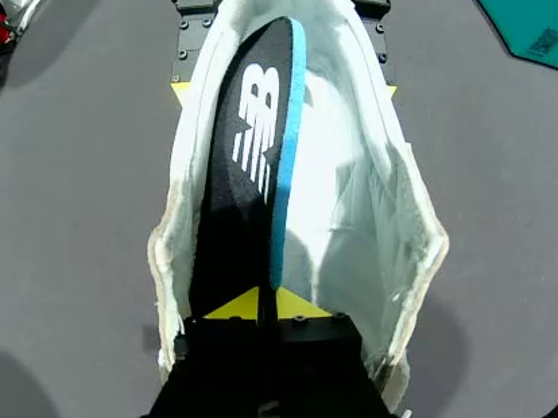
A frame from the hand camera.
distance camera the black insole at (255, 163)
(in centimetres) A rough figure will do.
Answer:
approx. 11 cm
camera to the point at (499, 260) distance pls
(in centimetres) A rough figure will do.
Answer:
approx. 17 cm
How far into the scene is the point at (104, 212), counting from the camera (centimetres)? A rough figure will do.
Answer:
approx. 17 cm
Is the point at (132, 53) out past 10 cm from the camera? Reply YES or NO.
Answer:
YES
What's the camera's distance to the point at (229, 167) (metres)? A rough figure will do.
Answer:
approx. 0.11 m
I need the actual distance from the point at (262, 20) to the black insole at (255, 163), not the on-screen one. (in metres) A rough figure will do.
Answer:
approx. 0.06 m
